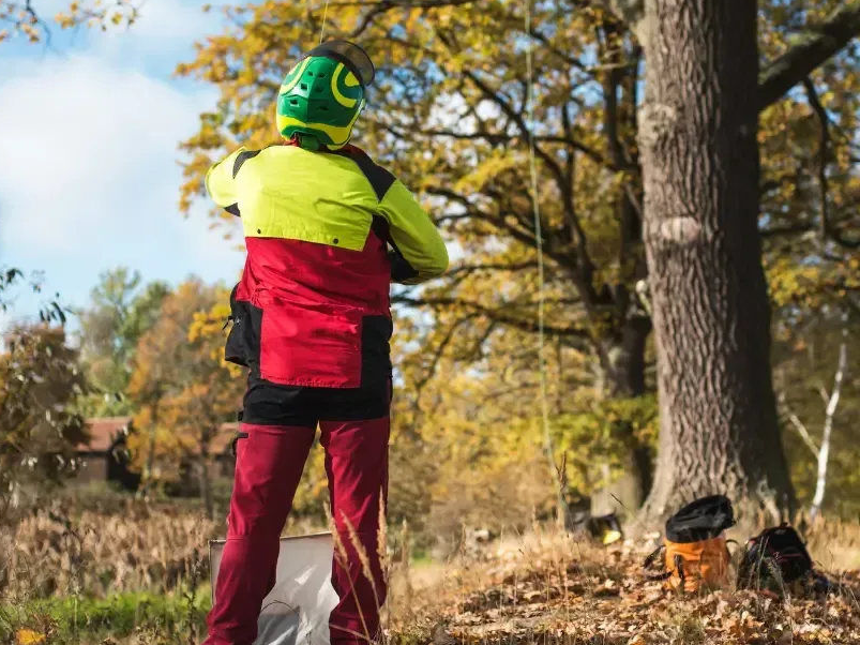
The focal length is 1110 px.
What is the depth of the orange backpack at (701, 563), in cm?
566.8
